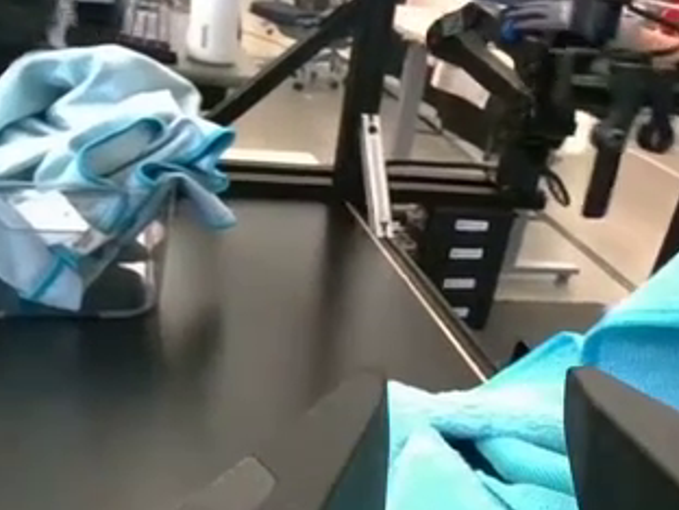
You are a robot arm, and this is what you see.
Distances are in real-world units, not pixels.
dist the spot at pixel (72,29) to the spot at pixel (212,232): 22.3 centimeters
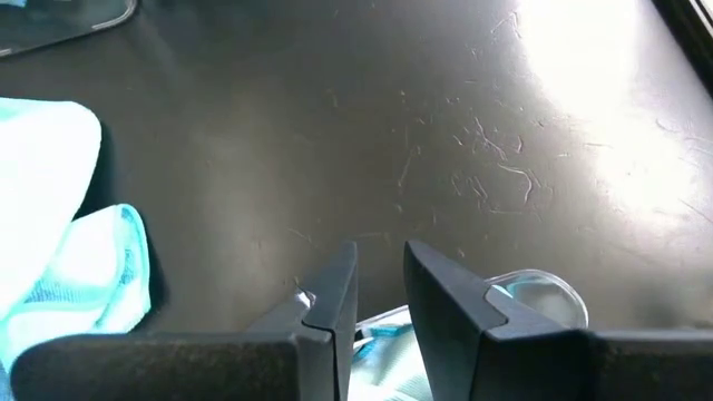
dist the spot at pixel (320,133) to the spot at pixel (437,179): 10.6 centimeters
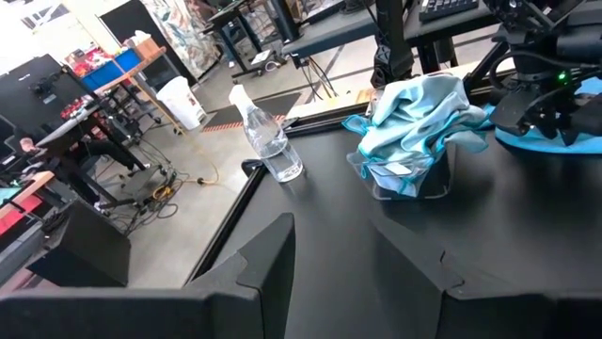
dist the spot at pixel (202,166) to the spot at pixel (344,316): 300.9 centimeters
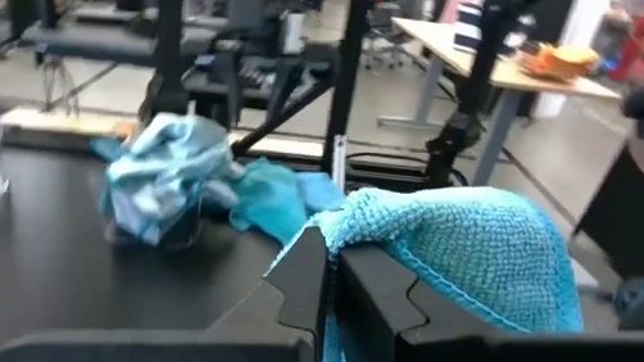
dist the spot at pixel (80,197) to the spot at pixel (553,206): 289.3 centimeters
